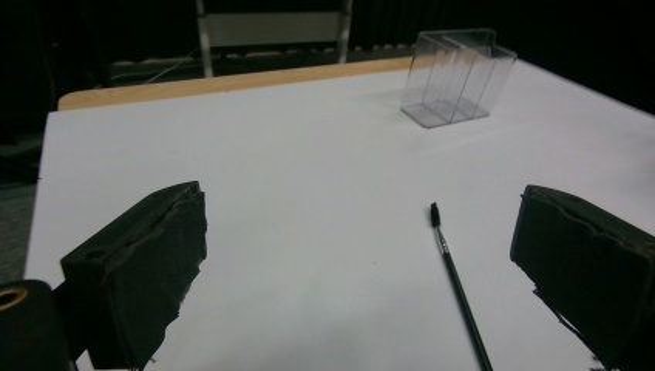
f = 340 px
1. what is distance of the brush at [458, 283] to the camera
About 0.245 metres.
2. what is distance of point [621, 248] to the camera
About 0.062 metres.
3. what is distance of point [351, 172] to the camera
About 0.340 metres.
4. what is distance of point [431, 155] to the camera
About 0.382 metres.
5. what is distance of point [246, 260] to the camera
About 0.244 metres.
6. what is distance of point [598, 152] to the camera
About 0.429 metres.
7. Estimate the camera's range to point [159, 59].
About 1.761 metres.
